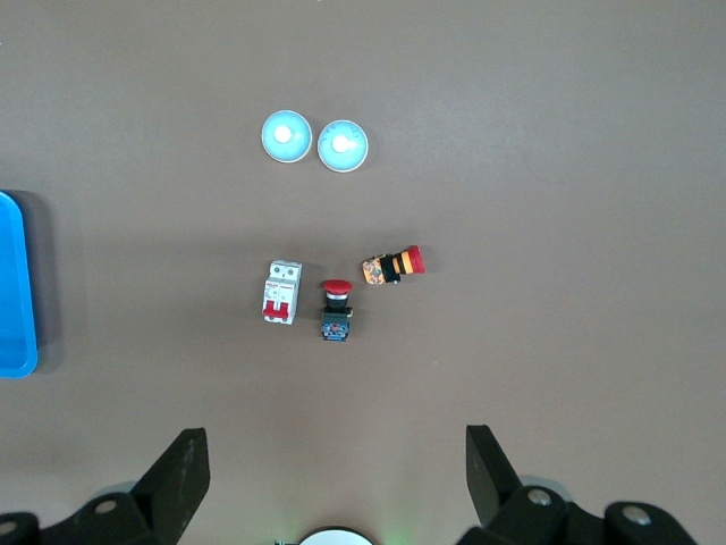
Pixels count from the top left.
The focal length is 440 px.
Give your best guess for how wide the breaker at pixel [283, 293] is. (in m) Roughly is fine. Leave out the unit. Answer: 0.04
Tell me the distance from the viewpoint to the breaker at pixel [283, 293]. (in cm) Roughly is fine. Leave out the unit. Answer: 54
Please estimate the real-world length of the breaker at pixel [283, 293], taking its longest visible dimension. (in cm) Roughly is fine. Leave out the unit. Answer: 8
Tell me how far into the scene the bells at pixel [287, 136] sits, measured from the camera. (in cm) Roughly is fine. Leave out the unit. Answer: 52
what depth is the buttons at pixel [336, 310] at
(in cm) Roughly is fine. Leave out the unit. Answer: 59
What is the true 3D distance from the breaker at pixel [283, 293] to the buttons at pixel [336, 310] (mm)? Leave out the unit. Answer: 81
